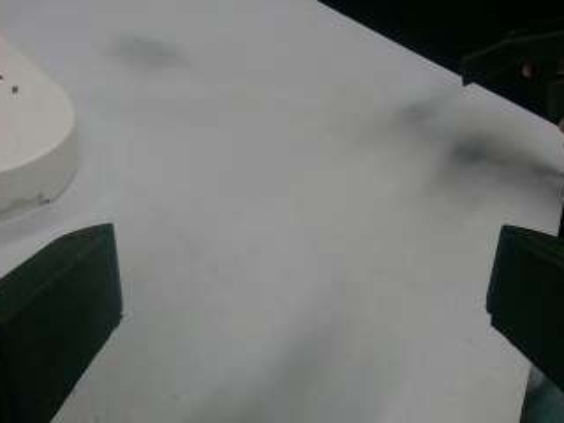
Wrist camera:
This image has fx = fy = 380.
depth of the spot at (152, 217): 197 millimeters
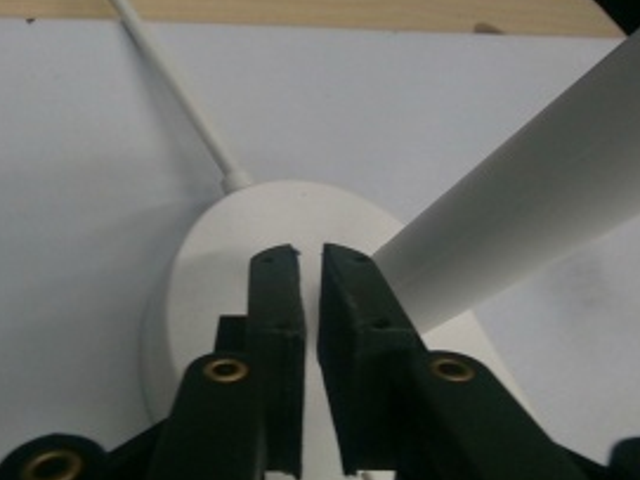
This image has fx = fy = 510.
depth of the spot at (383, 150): 243 millimeters
